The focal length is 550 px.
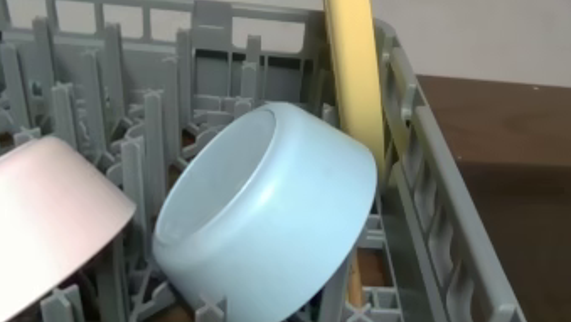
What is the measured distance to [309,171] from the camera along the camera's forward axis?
230 millimetres

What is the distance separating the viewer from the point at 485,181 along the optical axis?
0.435m

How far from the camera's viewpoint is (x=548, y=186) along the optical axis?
440 millimetres

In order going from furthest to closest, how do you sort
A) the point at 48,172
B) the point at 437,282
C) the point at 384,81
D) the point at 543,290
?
the point at 384,81 → the point at 543,290 → the point at 437,282 → the point at 48,172

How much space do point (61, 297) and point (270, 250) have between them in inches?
3.08

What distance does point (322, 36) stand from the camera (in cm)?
46.5

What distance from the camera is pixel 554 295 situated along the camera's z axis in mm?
334

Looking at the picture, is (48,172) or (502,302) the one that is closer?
(502,302)

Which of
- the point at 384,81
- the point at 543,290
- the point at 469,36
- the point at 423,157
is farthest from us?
the point at 469,36

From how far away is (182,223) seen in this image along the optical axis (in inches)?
10.09

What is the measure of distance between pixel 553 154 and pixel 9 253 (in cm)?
45.5

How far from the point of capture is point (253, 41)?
46.4 cm

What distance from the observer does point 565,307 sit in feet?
1.071

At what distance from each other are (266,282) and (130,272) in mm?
108

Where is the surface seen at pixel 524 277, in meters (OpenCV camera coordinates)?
(0.155, 0.075, 0.347)

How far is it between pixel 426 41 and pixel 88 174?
1.527 feet

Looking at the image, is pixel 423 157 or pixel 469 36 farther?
pixel 469 36

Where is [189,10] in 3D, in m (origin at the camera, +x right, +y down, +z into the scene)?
(-0.079, -0.125, 0.459)

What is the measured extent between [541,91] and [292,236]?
0.498 m

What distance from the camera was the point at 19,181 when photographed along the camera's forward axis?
0.685ft

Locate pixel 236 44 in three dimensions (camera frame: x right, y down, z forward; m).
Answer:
(-0.041, -0.099, 0.469)

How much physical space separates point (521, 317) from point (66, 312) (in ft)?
0.524

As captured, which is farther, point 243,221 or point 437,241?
point 437,241
